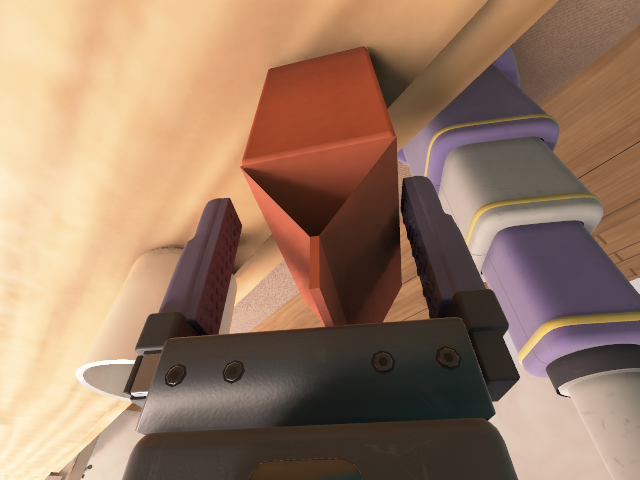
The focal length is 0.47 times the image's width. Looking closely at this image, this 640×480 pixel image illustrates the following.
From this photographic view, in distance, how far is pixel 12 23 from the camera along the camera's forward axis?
5.31 inches

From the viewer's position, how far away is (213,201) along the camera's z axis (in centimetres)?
12.4

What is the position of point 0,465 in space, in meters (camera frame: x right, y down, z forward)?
(-1.128, 0.796, 1.100)

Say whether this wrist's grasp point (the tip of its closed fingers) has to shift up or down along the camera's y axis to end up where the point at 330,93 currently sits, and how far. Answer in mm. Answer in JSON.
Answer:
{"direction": "up", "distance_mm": 39}

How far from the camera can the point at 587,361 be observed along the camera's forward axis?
1.302ft

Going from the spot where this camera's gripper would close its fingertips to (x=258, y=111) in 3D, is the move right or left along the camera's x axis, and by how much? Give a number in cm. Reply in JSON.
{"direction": "left", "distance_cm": 2.2}

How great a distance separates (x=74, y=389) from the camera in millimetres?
496

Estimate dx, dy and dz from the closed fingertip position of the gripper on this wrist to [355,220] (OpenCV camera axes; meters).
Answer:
(0.011, 0.010, -0.047)

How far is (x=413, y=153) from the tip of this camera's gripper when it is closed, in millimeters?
797

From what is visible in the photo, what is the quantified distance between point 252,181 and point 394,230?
0.053 m

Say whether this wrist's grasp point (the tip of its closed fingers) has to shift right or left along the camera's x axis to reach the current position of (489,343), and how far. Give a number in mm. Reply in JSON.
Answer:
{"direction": "right", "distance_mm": 41}

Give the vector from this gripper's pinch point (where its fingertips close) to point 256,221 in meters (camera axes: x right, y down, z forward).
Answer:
(-0.044, 0.002, 0.094)

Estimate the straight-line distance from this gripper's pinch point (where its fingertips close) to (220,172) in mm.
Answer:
91

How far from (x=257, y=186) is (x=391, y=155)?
0.130ft

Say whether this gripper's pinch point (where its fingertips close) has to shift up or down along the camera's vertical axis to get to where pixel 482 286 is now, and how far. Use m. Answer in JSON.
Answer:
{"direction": "down", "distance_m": 0.028}

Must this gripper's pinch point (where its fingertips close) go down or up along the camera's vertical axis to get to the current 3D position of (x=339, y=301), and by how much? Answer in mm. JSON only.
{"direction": "down", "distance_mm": 33}

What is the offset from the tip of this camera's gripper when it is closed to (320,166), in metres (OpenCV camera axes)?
(0.001, -0.006, -0.038)

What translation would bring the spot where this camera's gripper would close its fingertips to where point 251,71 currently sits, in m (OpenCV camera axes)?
(-0.032, -0.066, 0.020)

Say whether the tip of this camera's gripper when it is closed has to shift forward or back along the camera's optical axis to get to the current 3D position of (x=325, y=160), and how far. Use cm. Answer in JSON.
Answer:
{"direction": "back", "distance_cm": 3.8}

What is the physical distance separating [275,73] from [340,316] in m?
0.116
